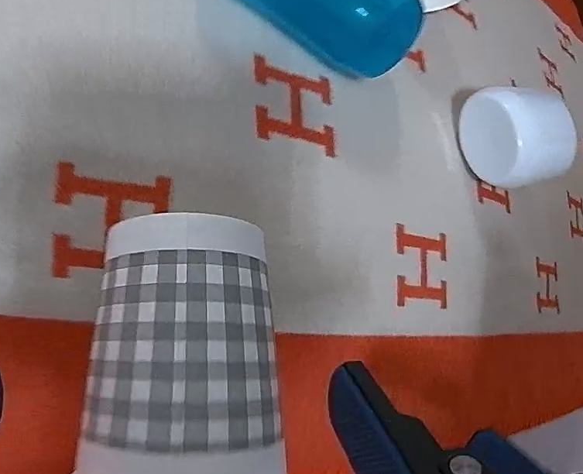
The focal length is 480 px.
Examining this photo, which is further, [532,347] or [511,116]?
[532,347]

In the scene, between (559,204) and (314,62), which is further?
(559,204)

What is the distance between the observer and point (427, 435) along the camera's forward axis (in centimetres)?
9.3

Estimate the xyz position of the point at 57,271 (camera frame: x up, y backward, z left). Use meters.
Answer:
(-0.013, -0.156, 0.083)

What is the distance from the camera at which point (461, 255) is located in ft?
0.949

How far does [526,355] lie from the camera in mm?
333

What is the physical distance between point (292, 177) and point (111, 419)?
13.7 cm

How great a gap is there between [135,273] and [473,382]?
24.3 cm

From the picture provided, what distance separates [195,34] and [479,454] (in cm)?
23.1

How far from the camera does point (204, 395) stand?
0.119 m

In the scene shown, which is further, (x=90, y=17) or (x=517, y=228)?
(x=517, y=228)

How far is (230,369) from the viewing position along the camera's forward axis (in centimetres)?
12.5

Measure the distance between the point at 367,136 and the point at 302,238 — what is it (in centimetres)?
7.3

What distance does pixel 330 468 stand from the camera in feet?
0.711

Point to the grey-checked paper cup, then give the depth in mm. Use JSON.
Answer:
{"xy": [183, 368], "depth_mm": 120}

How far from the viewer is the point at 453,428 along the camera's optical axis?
27.3 cm

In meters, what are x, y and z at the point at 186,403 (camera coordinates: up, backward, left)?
(-0.043, -0.117, 0.026)

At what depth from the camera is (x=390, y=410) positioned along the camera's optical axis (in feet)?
0.328
